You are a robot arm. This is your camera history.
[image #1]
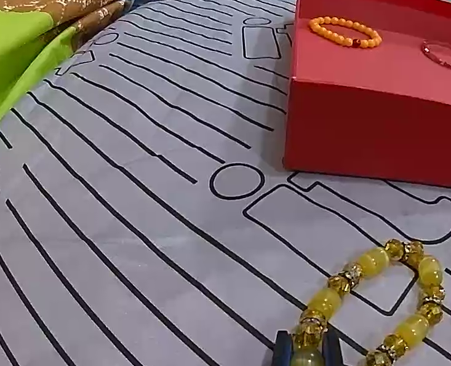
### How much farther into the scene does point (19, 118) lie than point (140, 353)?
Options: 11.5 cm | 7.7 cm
11.5 cm

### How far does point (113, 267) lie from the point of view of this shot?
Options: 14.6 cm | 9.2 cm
14.6 cm

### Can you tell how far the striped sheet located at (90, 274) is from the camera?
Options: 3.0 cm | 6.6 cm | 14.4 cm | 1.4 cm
14.4 cm

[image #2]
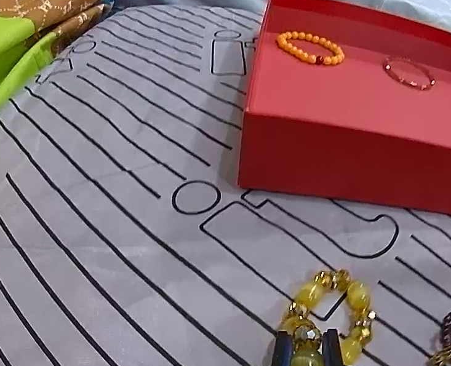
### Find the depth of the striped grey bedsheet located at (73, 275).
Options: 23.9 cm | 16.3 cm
16.3 cm

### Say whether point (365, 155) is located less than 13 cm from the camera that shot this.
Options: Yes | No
No

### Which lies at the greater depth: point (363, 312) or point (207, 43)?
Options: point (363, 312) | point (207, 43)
point (207, 43)

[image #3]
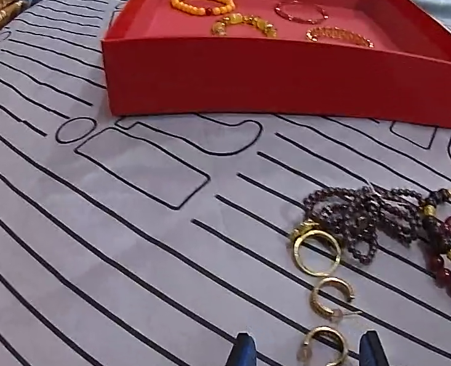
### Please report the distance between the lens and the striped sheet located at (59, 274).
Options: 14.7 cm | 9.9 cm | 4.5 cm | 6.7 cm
14.7 cm

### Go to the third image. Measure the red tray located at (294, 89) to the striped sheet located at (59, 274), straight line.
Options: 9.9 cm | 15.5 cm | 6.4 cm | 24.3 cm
15.5 cm

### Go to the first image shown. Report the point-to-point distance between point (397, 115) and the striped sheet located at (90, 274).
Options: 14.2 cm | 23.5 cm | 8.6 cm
14.2 cm

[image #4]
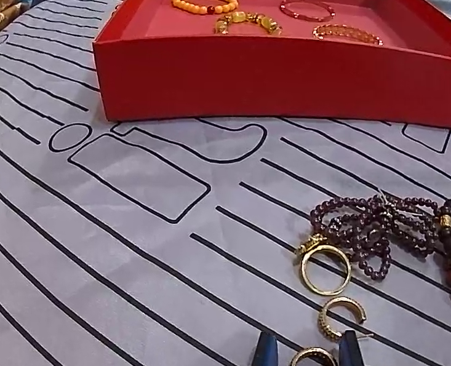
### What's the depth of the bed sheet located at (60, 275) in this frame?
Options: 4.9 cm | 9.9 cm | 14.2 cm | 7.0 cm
14.2 cm

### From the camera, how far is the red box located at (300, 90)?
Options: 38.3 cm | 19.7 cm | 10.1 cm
19.7 cm

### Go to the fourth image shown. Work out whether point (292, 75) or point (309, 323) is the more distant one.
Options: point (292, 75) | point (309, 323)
point (292, 75)

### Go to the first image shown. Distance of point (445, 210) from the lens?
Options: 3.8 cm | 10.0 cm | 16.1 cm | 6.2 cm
16.1 cm

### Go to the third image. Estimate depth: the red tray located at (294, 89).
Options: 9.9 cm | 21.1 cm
21.1 cm

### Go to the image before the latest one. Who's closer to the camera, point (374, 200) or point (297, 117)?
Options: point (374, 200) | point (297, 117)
point (374, 200)

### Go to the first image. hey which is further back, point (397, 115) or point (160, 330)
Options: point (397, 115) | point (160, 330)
point (397, 115)

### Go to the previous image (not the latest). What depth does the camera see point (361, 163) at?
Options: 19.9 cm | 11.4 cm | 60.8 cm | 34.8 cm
19.9 cm

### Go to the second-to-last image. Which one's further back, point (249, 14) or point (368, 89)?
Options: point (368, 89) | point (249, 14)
point (249, 14)

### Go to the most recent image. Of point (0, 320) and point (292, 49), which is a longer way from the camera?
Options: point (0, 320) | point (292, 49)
point (292, 49)

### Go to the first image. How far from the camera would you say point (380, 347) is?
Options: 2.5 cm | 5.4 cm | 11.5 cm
11.5 cm

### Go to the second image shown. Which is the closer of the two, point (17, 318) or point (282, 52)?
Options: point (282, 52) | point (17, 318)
point (17, 318)

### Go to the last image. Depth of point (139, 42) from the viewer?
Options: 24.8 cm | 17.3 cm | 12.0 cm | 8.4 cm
17.3 cm

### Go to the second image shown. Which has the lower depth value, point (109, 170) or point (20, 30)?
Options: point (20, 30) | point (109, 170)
point (109, 170)

